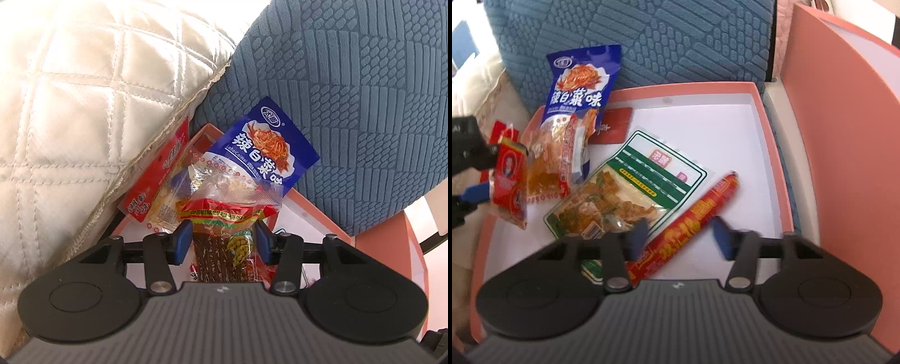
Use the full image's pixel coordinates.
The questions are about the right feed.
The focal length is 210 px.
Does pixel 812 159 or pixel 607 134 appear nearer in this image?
pixel 812 159

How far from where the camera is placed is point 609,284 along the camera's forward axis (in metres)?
0.055

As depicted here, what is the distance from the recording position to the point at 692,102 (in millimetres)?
252

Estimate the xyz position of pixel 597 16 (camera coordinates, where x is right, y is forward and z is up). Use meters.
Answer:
(-0.099, 0.176, 0.188)

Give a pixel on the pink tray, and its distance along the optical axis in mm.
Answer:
[757,102], 214 mm

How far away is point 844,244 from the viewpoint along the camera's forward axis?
0.104 m

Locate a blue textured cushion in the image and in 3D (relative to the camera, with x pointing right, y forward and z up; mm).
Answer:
(676,36), at (-5, 203, 162)

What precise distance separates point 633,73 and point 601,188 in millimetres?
158

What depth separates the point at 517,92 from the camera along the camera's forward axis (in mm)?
223

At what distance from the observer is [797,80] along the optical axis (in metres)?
0.196

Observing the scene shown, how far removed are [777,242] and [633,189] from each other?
144 mm

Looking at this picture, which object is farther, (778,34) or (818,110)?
(778,34)

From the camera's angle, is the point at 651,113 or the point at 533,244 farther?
the point at 651,113

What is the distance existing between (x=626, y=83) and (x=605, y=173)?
13.2cm

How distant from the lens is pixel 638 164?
0.212 metres

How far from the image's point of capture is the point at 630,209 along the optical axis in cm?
17.9

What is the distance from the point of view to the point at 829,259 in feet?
0.190

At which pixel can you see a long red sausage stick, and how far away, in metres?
(698, 216), 0.154 metres

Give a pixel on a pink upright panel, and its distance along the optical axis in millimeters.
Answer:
(844, 126), 113 millimeters

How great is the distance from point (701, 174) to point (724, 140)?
0.051m

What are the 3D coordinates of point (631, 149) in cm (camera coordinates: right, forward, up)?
(-5.5, 22.6, 2.9)

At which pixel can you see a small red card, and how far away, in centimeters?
(612,126), 24.8 centimeters

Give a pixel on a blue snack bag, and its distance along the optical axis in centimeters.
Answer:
[578,84], 23.6 centimeters
